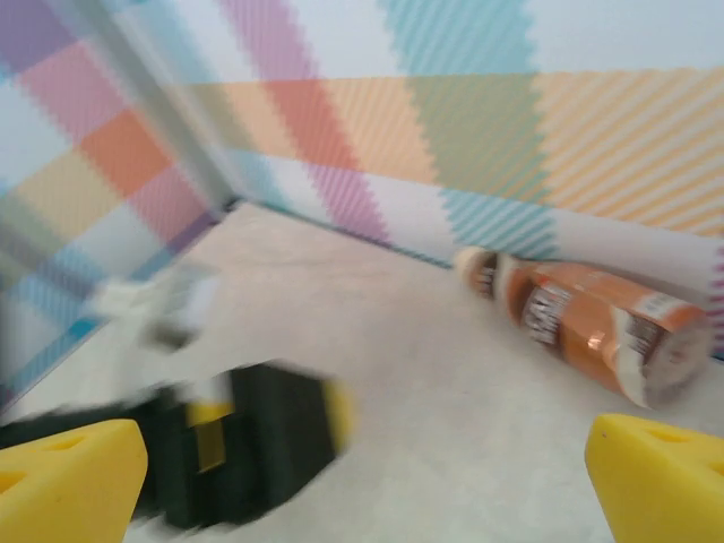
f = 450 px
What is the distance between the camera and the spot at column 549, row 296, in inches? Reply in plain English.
10.5 in or so.
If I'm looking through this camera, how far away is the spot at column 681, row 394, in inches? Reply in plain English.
9.7 in or so.
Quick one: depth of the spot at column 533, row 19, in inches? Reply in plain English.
That's 7.9 in.
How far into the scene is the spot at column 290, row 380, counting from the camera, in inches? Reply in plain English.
Roughly 7.8 in.
